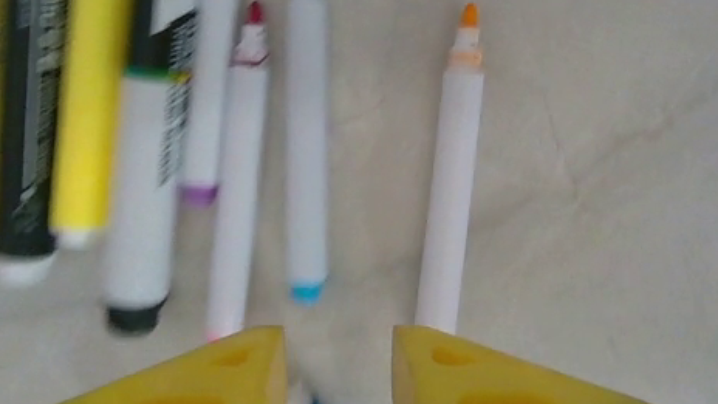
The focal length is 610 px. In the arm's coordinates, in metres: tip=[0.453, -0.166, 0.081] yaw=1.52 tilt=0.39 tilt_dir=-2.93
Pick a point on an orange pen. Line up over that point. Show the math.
Orange pen: at (447, 189)
Where the gripper would land: (363, 250)
Offset right in the picture ≈ 0.020 m
Offset up in the picture ≈ 0.016 m
Picture right, in the arm's axes = (cos(yaw), sin(yaw)) = (cos(1.52), sin(1.52)) = (0.051, 0.999)
Picture up, in the arm's axes = (-sin(yaw), cos(yaw)) = (-0.999, 0.051)
Move = offset right × picture right + offset up × picture up = 0.020 × (0.051, 0.999) + 0.016 × (-0.999, 0.051) = (-0.015, 0.021) m
New position = tip + move = (0.453, -0.166) + (-0.015, 0.021) = (0.438, -0.145) m
Length of the move = √((-0.015)² + 0.021²) = 0.026 m
Lined up already (within 0.02 m)? 0.026 ≥ 0.02, so no
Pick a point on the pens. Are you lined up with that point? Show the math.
Pens: at (305, 127)
Where the gripper would land: (363, 250)
Offset right in the picture ≈ -0.014 m
Offset up in the picture ≈ 0.031 m
Picture right, in the arm's axes = (cos(yaw), sin(yaw)) = (cos(1.52), sin(1.52)) = (0.051, 0.999)
Picture up, in the arm's axes = (-sin(yaw), cos(yaw)) = (-0.999, 0.051)
Move = offset right × picture right + offset up × picture up = -0.014 × (0.051, 0.999) + 0.031 × (-0.999, 0.051) = (-0.032, -0.012) m
New position = tip + move = (0.453, -0.166) + (-0.032, -0.012) = (0.421, -0.178) m
Length of the move = √((-0.032)² + (-0.012)²) = 0.034 m
Lined up (within 0.02 m)? 0.034 ≥ 0.02, so no
